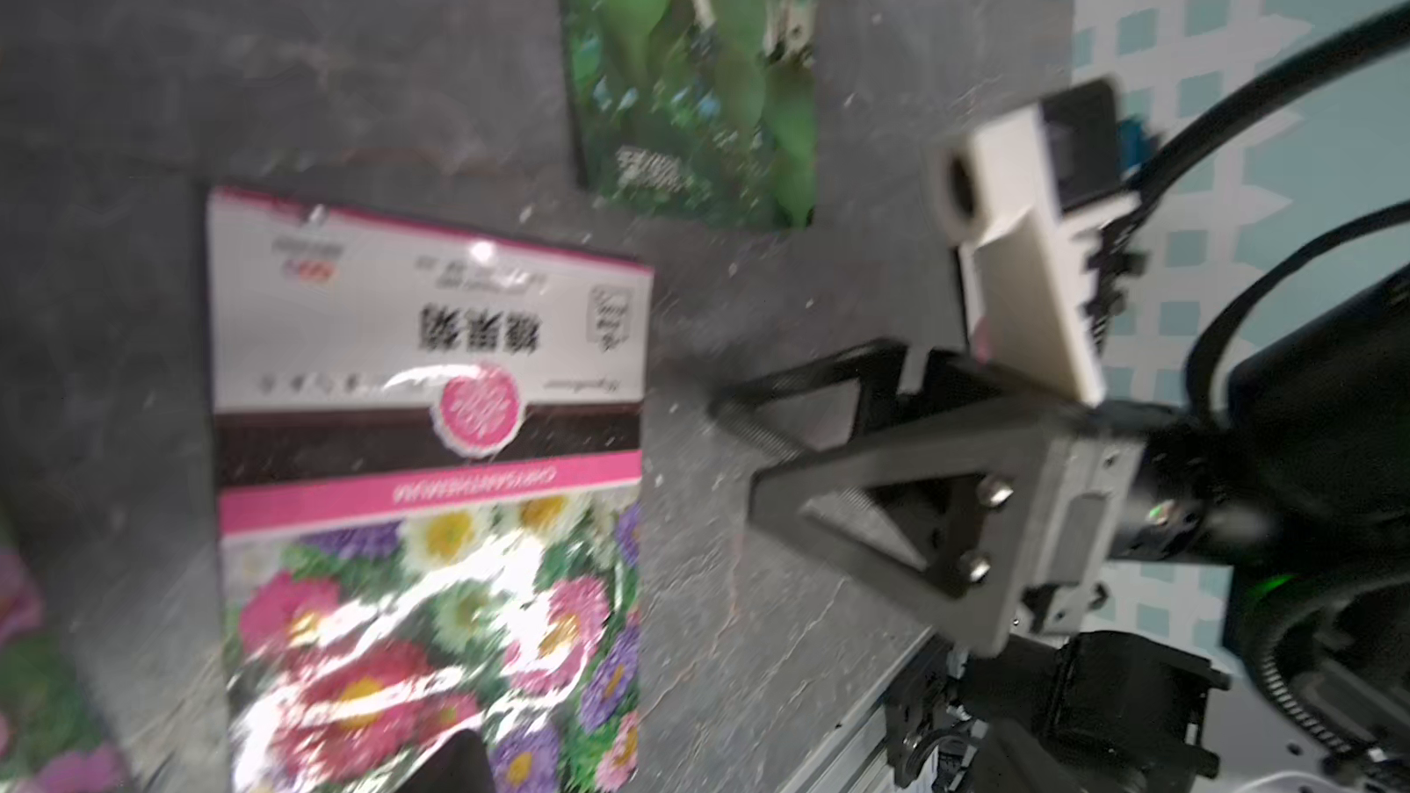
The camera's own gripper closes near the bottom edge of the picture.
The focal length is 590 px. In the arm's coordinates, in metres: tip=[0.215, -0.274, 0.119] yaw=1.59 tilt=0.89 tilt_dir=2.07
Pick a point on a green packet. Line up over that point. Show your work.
Green packet: at (689, 1)
Going straight down, the gripper lands at: (453, 601)
Error right in the picture ≈ 0.086 m
Error up in the picture ≈ 0.180 m
Picture right, in the arm's axes = (cos(yaw), sin(yaw)) = (cos(1.59), sin(1.59)) = (-0.019, 1.000)
Picture up, in the arm's axes = (-sin(yaw), cos(yaw)) = (-1.000, -0.019)
Move = error right × picture right + error up × picture up = 0.086 × (-0.019, 1.000) + 0.180 × (-1.000, -0.019) = (-0.182, 0.083) m
Target = tip + move = (0.215, -0.274) + (-0.182, 0.083) = (0.033, -0.191) m
Distance to move = √((-0.182)² + 0.083²) = 0.200 m
Lined up before moving (within 0.02 m)? 0.200 ≥ 0.02, so no
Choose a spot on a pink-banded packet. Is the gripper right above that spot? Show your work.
Pink-banded packet: at (431, 359)
Going straight down, the gripper lands at: (453, 601)
Error right in the picture ≈ -0.004 m
Error up in the picture ≈ 0.063 m
Picture right, in the arm's axes = (cos(yaw), sin(yaw)) = (cos(1.59), sin(1.59)) = (-0.019, 1.000)
Picture up, in the arm's axes = (-sin(yaw), cos(yaw)) = (-1.000, -0.019)
Move = error right × picture right + error up × picture up = -0.004 × (-0.019, 1.000) + 0.063 × (-1.000, -0.019) = (-0.063, -0.005) m
Target = tip + move = (0.215, -0.274) + (-0.063, -0.005) = (0.152, -0.279) m
Distance to move = √((-0.063)² + (-0.005)²) = 0.063 m
Lined up (within 0.02 m)? 0.063 ≥ 0.02, so no
